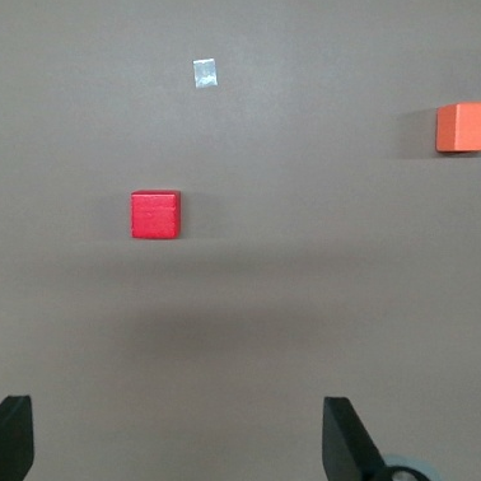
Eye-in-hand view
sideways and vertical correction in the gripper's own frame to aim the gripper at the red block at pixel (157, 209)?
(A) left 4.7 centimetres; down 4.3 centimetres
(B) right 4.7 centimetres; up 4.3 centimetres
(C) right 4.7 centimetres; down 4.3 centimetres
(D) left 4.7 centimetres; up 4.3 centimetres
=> (D) left 4.7 centimetres; up 4.3 centimetres
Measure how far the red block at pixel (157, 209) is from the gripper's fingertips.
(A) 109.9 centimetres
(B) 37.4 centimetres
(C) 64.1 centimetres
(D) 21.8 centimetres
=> (B) 37.4 centimetres
